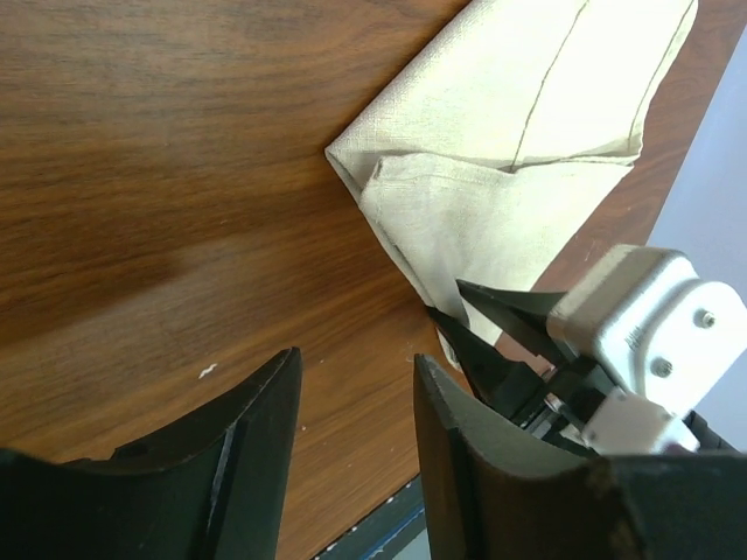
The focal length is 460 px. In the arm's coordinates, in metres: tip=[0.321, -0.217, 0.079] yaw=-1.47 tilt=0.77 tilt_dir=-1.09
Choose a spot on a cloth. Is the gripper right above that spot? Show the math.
Cloth: at (483, 156)
Going straight down, the gripper lands at: (254, 278)
Offset right in the picture ≈ 0.146 m
Offset up in the picture ≈ 0.022 m
Picture right, in the arm's axes = (cos(yaw), sin(yaw)) = (cos(-1.47), sin(-1.47)) = (0.101, -0.995)
Picture up, in the arm's axes = (-sin(yaw), cos(yaw)) = (0.995, 0.101)
Move = offset right × picture right + offset up × picture up = 0.146 × (0.101, -0.995) + 0.022 × (0.995, 0.101) = (0.037, -0.143) m
Goal = tip + move = (0.321, -0.217) + (0.037, -0.143) = (0.358, -0.360) m
Distance to move = √(0.037² + (-0.143)²) = 0.148 m
Lined up (within 0.02 m)? 0.148 ≥ 0.02, so no
